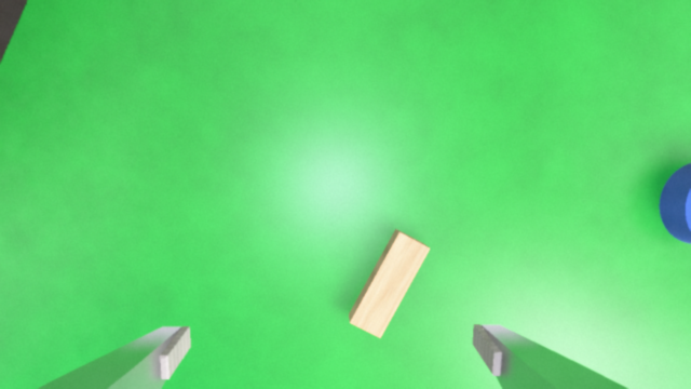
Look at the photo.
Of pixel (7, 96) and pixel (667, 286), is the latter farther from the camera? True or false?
true
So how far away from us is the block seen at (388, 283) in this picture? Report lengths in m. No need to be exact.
about 0.24 meters
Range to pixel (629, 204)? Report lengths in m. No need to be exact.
about 0.26 meters
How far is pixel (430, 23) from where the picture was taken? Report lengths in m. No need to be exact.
about 0.24 meters
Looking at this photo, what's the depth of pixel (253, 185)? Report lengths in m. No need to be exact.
about 0.24 meters
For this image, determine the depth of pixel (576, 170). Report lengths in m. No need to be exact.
about 0.26 meters
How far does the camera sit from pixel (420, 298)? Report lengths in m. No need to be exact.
about 0.26 meters
